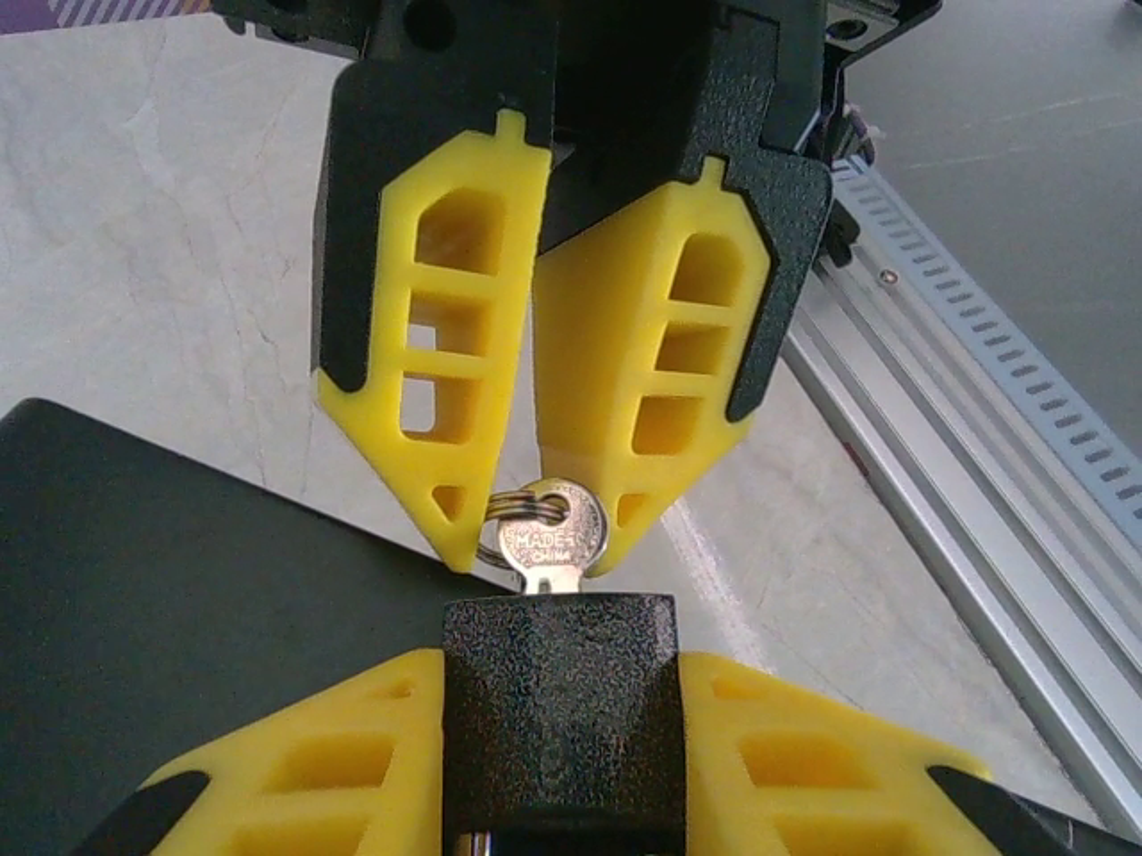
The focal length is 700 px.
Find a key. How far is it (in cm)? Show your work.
Location: (554, 553)
Edge pixels: (523, 579), (584, 489)
Size in the image = √((584 - 523)² + (579 - 489)²) = 109 px
Actual size ≈ 1.6 cm
Distance = focal length · actual size / size in the image = 700 · 1.6 / 109 = 10.3 cm
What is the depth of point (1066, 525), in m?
0.327
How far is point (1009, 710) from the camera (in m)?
0.280
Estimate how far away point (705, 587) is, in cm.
29.6
